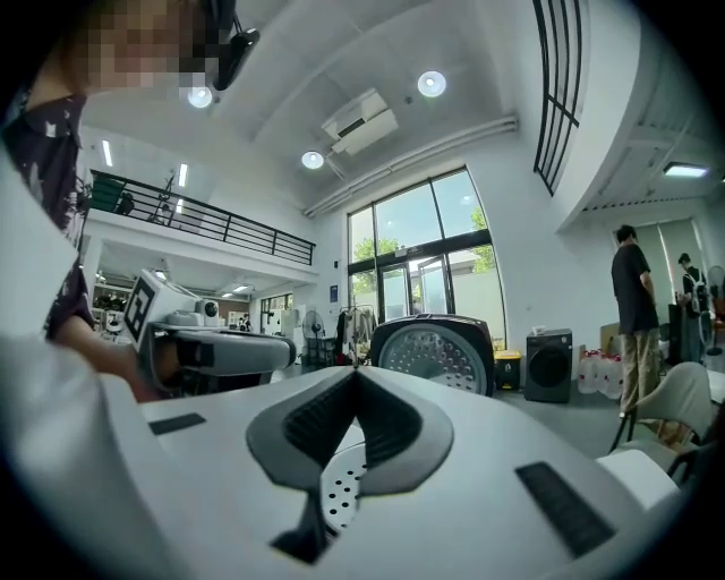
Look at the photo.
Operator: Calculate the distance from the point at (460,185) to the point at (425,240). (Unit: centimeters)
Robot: 156.7 cm
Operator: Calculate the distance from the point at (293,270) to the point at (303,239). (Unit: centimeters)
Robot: 119.8 cm
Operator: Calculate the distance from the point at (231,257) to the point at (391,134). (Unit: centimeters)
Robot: 484.2 cm
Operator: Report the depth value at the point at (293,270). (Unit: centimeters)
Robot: 453.7 cm
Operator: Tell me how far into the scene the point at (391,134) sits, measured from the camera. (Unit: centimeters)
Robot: 347.4 cm
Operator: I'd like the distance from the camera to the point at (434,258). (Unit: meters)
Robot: 3.453 m
